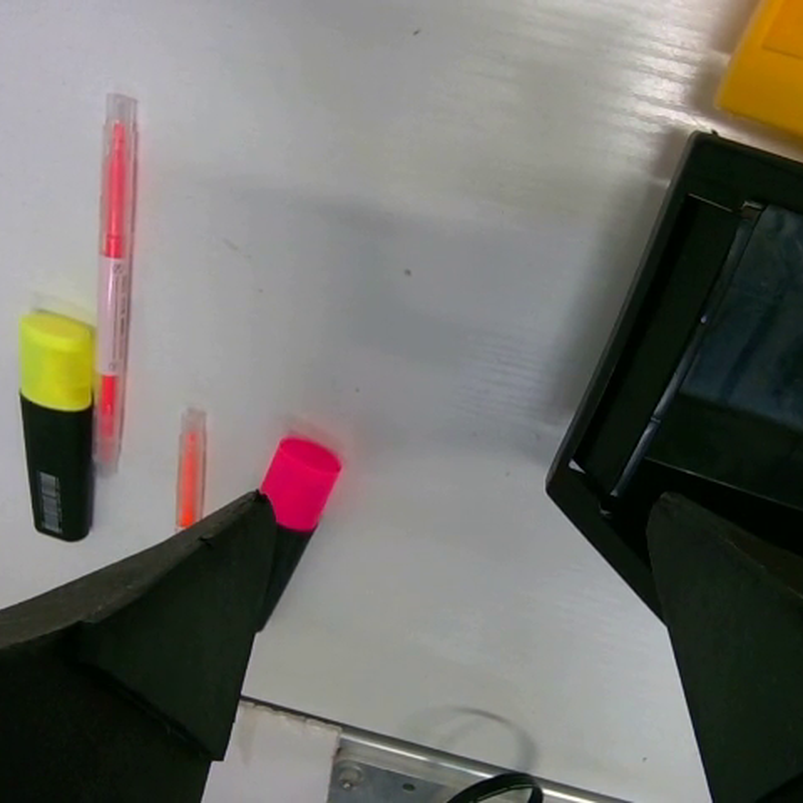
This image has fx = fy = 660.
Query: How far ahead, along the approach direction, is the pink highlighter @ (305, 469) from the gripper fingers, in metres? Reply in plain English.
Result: Close to 0.067 metres.
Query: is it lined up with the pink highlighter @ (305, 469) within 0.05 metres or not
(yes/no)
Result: No.
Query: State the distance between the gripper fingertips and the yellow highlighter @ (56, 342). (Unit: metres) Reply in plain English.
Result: Approximately 0.187 metres.
